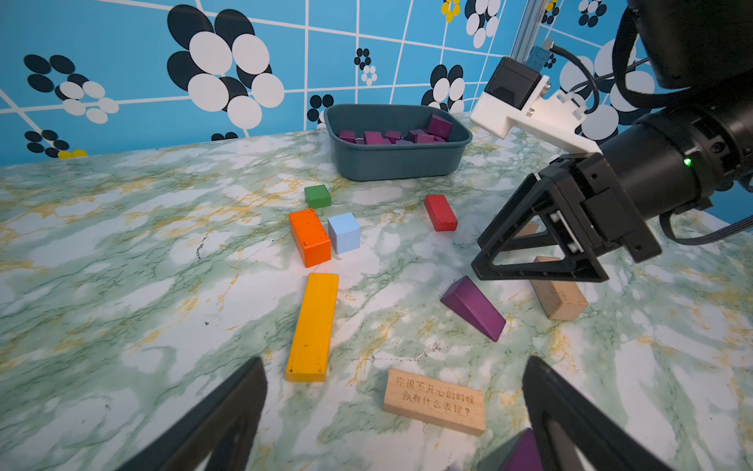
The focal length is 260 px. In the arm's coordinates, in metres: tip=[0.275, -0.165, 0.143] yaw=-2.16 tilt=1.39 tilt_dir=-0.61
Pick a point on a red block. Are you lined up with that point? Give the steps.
Red block: at (441, 213)
Spot straight below the gripper: (366, 470)
Error right in the picture ≈ 0.086 m
Error up in the picture ≈ 0.255 m
Picture right, in the arm's axes = (cos(yaw), sin(yaw)) = (cos(-2.16), sin(-2.16)) = (-0.556, -0.831)
Picture up, in the arm's axes = (-sin(yaw), cos(yaw)) = (0.831, -0.556)
Move = error right × picture right + error up × picture up = 0.086 × (-0.556, -0.831) + 0.255 × (0.831, -0.556) = (0.164, -0.213) m
New position = tip + move = (0.275, -0.165) + (0.164, -0.213) = (0.439, -0.378) m
Length of the move = √(0.164² + (-0.213)²) = 0.269 m
Lined up (within 0.02 m)? 0.269 ≥ 0.02, so no
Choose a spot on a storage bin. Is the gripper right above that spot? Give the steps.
Storage bin: at (394, 162)
Spot straight below the gripper: (366, 470)
Error right in the picture ≈ 0.018 m
Error up in the picture ≈ 0.335 m
Picture right, in the arm's axes = (cos(yaw), sin(yaw)) = (cos(-2.16), sin(-2.16)) = (-0.556, -0.831)
Picture up, in the arm's axes = (-sin(yaw), cos(yaw)) = (0.831, -0.556)
Move = error right × picture right + error up × picture up = 0.018 × (-0.556, -0.831) + 0.335 × (0.831, -0.556) = (0.268, -0.201) m
New position = tip + move = (0.275, -0.165) + (0.268, -0.201) = (0.543, -0.366) m
Length of the move = √(0.268² + (-0.201)²) = 0.335 m
Lined up (within 0.02 m)? 0.335 ≥ 0.02, so no
